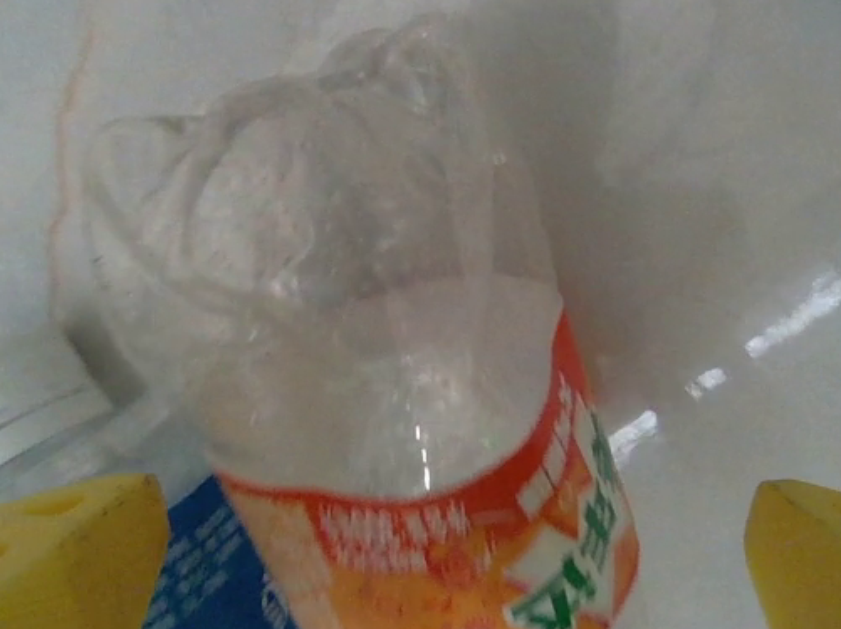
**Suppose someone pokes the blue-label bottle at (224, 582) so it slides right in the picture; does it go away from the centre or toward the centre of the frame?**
toward the centre

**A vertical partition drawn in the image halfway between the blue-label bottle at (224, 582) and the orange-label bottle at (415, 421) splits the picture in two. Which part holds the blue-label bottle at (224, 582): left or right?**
left

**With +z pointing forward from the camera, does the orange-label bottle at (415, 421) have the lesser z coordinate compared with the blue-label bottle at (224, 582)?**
yes

